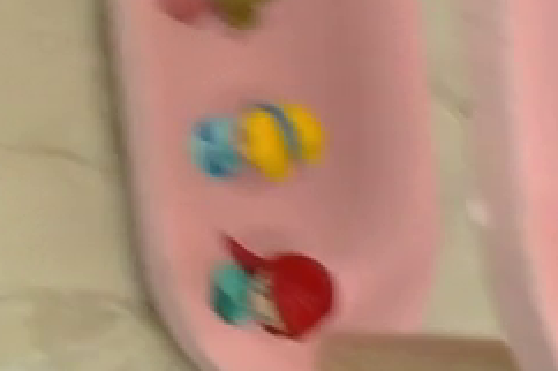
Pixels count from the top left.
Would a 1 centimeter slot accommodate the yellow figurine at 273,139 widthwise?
nope

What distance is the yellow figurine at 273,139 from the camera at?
0.338 meters

